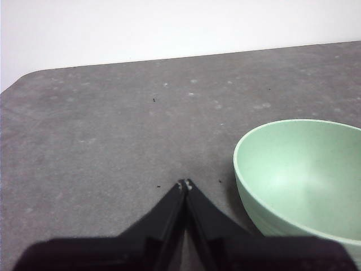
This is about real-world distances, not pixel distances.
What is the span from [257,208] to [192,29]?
641 millimetres

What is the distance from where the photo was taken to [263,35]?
0.759 m

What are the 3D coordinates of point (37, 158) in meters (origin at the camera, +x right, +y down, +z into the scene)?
(-0.207, 0.033, 0.364)

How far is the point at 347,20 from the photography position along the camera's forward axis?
2.499 ft

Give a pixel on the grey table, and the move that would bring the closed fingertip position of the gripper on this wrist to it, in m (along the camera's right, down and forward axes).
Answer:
[112, 129], offset (-0.118, -0.037, 0.290)

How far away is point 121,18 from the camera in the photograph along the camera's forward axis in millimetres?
681

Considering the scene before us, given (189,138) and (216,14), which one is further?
(216,14)

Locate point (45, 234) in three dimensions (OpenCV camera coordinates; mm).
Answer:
(-139, 98, 256)

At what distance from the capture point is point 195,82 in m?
0.585

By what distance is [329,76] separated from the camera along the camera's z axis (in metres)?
0.568

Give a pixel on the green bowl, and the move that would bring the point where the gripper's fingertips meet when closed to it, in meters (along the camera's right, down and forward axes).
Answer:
(301,175), offset (0.128, 0.016, 0.149)

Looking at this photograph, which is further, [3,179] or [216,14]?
[216,14]

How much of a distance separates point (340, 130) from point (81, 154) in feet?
1.065

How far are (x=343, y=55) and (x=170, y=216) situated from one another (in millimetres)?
773

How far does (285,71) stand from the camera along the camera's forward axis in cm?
60.9

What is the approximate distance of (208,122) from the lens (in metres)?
0.427

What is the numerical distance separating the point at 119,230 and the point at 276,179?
0.172 metres

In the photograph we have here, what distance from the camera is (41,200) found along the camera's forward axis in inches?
11.59

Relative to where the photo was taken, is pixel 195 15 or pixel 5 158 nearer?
pixel 5 158
